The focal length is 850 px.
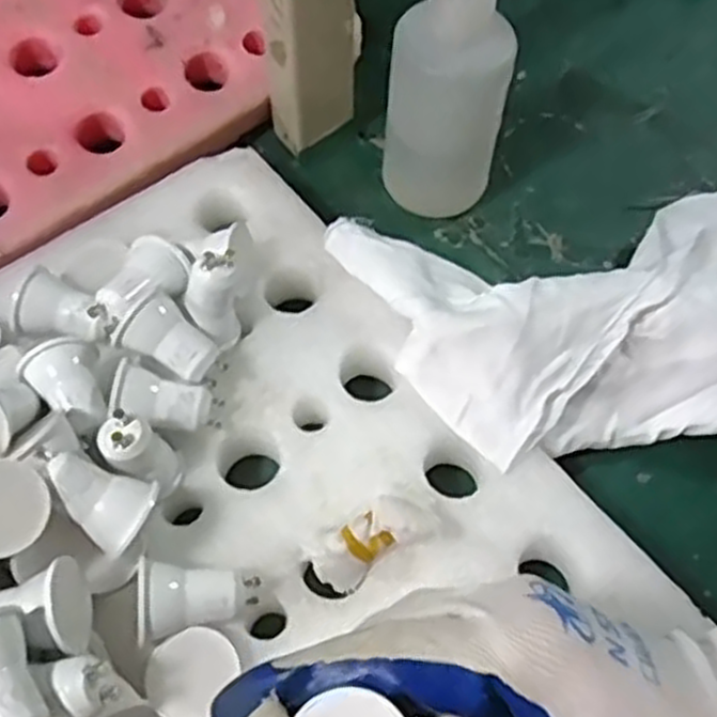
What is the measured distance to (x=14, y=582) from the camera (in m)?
0.323

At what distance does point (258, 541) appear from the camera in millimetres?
360

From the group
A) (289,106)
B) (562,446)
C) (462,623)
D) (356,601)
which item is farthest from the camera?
(289,106)

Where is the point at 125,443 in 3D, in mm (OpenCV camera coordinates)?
(-91, 34, 339)

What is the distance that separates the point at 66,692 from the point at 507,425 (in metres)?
0.206

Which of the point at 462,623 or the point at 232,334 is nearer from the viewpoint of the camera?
the point at 462,623

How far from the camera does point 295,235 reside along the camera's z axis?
1.422 feet

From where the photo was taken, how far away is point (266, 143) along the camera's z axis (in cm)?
51.2

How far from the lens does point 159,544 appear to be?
0.363 metres

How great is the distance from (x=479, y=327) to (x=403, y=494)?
0.272ft

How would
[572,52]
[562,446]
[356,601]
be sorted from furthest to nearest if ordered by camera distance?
[572,52] > [562,446] > [356,601]

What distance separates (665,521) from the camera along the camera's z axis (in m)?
0.406

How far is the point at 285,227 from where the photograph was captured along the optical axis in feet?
1.431

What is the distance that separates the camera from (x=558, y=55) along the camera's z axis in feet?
1.815

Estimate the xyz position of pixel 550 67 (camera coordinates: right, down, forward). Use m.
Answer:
(0.126, -0.190, 0.549)

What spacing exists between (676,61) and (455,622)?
0.461m

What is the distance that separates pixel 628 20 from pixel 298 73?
0.858 ft

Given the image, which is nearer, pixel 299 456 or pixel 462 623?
pixel 462 623

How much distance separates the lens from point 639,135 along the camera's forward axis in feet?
1.749

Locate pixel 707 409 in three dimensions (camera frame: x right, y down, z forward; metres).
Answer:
(0.173, 0.025, 0.412)

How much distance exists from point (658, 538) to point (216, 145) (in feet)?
1.069

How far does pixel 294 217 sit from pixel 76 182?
118mm

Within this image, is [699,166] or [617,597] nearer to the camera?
[617,597]
